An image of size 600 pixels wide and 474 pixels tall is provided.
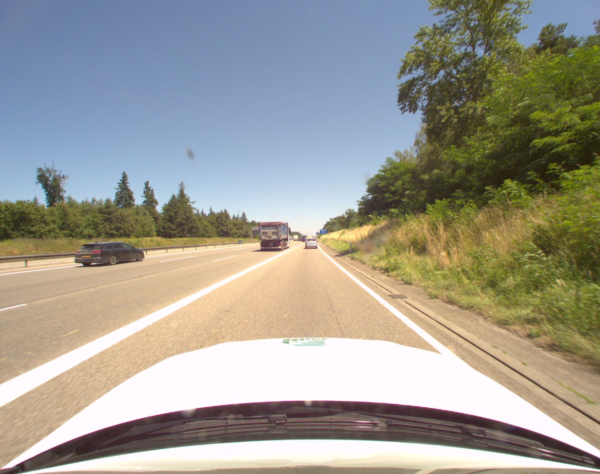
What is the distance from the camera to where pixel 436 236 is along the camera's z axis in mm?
11193

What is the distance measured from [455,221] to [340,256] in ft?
39.8

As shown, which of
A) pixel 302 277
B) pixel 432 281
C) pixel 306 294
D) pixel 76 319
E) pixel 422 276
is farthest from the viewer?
pixel 302 277

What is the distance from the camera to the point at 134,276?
11.3 m

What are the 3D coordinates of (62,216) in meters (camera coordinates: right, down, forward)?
(-58.57, -5.00, 67.99)

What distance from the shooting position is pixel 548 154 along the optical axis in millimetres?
9104

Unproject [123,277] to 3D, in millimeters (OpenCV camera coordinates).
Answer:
(-7161, 1624, 11182)

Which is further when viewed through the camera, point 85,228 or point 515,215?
point 85,228

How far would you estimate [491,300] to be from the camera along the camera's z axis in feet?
18.0

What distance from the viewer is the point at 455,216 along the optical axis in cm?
997

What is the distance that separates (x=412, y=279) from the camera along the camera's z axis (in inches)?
327

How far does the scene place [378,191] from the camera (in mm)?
41677

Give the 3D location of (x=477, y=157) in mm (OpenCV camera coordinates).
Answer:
(7655, -3369, 11699)

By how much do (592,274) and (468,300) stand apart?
1912 millimetres

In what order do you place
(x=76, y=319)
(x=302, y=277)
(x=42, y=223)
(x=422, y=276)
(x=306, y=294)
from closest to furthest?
1. (x=76, y=319)
2. (x=306, y=294)
3. (x=422, y=276)
4. (x=302, y=277)
5. (x=42, y=223)

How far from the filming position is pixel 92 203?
75030mm

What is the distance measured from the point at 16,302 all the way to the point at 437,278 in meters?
11.1

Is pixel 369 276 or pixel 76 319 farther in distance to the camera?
pixel 369 276

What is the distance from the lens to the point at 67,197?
237 feet

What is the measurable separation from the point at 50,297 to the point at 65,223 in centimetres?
7522

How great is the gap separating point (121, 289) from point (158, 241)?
228 feet

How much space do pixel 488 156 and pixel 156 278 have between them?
14.4 metres
